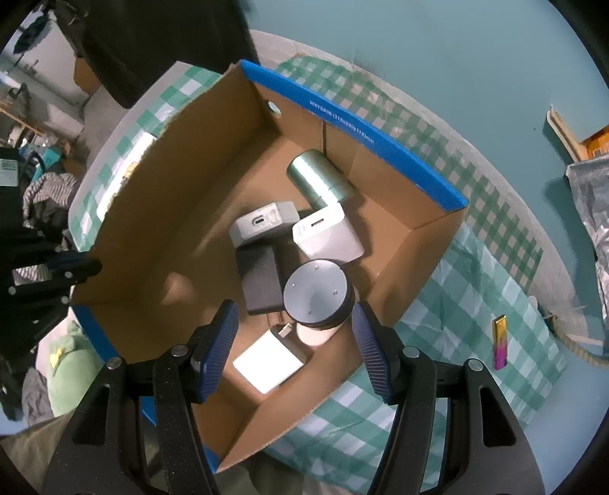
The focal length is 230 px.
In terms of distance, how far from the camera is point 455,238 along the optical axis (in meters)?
0.229

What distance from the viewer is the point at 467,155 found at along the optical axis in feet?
1.731

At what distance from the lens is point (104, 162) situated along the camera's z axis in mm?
299

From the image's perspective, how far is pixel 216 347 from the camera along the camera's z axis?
0.268ft

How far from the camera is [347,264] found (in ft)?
0.789

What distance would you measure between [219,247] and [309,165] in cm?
13.3

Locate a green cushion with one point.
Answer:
(72, 362)

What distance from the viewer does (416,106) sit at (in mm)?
544

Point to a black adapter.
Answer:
(261, 281)

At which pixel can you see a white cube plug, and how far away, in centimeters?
[268,362], 20.8 centimeters

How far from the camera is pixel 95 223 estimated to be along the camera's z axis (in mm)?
287

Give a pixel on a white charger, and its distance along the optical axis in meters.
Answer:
(327, 235), 0.193 meters

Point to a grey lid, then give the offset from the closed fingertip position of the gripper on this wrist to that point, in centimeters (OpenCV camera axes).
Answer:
(316, 291), offset (1.6, 0.1, 6.0)

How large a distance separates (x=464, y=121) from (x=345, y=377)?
0.695 m

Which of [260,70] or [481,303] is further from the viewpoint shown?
[481,303]

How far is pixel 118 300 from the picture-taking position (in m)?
0.231

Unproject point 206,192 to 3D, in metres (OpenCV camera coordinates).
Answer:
(-0.106, -0.065, 0.265)

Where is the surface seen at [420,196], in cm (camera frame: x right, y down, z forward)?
(10.0, -4.0, 16.5)

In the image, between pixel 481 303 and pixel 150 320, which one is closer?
pixel 481 303

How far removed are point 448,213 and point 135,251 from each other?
303mm

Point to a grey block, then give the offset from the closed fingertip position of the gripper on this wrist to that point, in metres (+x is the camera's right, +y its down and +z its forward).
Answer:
(263, 224), offset (-0.028, -0.055, 0.072)

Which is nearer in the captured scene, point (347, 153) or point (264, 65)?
point (347, 153)

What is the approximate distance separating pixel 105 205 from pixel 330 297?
1.193ft
